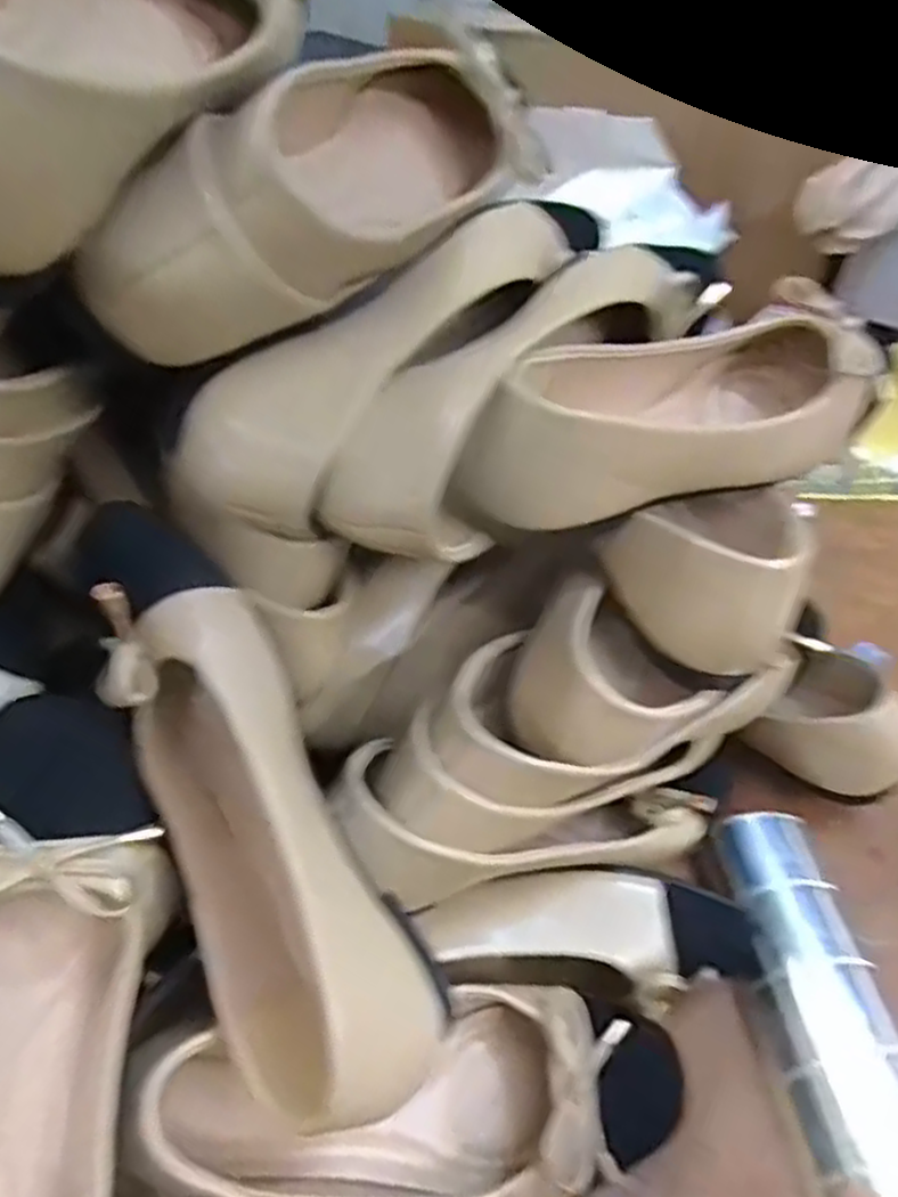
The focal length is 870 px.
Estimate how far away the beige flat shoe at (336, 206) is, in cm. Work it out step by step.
Edges: (87, 311), (507, 87)
Actual span across the line of sight ≈ 18.7 cm
Span in the image = √((507 − 87)² + (311 − 87)²) = 476 px
Depth = focal length × actual span ÷ span in the image = 870 × 18.7 ÷ 476 = 34.2 cm
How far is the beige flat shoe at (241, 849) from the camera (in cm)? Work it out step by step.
Edges: (88, 520), (381, 1117)
Actual span across the line of sight ≈ 25.3 cm
Span in the image = √((381 − 88)² + (1117 − 520)²) = 665 px
Depth = focal length × actual span ÷ span in the image = 870 × 25.3 ÷ 665 = 33.1 cm
